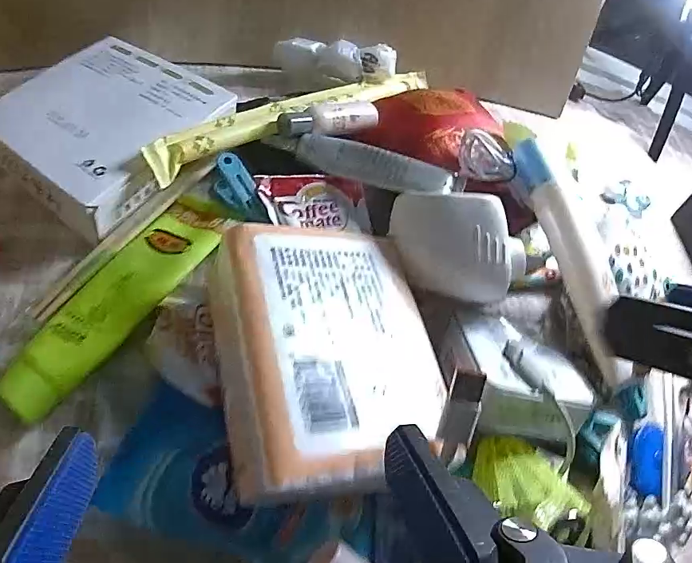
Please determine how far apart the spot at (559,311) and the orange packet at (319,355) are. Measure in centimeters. Roughly 18.2 centimetres.
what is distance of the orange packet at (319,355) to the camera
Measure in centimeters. Roughly 17.7 centimetres.
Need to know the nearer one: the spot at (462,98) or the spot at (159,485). The spot at (159,485).
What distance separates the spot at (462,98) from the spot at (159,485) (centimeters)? Roughly 28.3 centimetres.
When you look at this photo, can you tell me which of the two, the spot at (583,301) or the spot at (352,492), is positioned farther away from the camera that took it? The spot at (583,301).
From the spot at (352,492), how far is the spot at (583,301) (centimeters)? Roughly 15.9 centimetres.
